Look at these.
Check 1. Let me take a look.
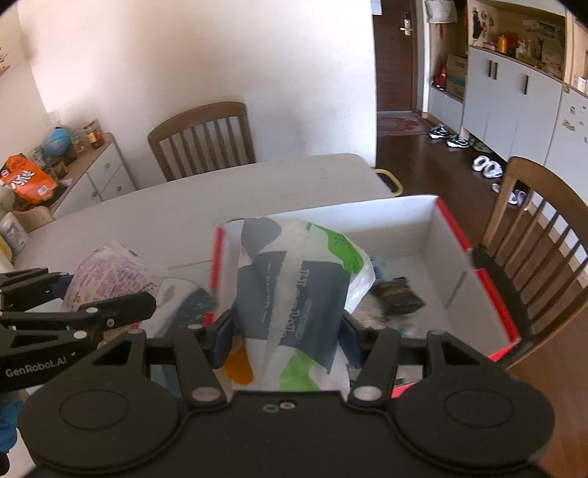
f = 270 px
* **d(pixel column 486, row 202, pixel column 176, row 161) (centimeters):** 194.9
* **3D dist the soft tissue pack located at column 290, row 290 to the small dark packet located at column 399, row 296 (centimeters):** 23.1
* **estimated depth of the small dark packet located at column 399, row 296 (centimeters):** 29.7
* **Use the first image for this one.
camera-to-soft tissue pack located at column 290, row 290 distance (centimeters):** 10.9
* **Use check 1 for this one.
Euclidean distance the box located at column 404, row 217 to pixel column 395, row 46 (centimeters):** 292.7
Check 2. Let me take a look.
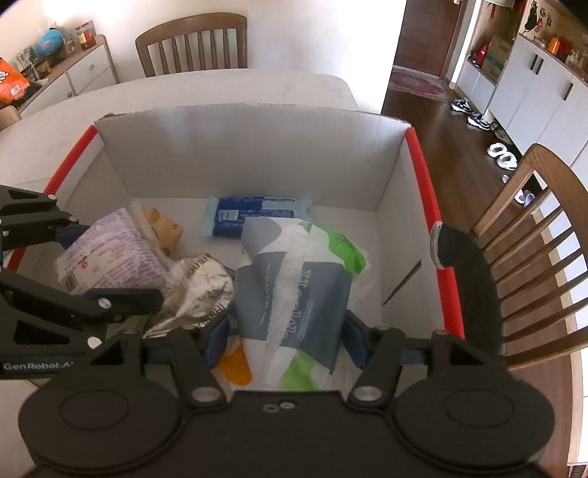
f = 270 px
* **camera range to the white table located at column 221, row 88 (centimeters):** 40.3
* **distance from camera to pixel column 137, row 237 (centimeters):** 15.3
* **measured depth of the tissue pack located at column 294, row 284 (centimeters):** 11.2
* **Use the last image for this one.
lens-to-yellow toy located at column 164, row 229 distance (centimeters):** 20.3
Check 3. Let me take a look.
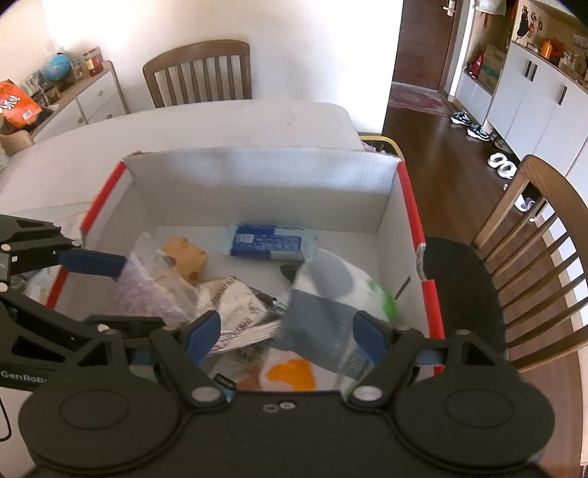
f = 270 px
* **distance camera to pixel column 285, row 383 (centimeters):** 17.0
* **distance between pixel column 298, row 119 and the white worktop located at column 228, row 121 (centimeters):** 12.9
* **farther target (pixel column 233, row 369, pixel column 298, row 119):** pixel column 298, row 119
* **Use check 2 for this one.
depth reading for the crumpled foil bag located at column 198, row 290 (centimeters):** 17.0
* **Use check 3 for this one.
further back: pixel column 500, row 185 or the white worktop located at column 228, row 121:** pixel column 500, row 185
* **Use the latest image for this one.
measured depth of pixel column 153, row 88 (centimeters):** 90.5
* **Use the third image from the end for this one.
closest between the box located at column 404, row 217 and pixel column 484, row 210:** box located at column 404, row 217
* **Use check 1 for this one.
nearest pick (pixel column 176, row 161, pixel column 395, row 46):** pixel column 176, row 161
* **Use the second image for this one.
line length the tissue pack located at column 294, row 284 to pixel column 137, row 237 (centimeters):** 10.7
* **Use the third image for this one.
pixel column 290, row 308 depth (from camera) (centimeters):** 18.9
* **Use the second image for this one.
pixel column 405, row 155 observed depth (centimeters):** 18.1
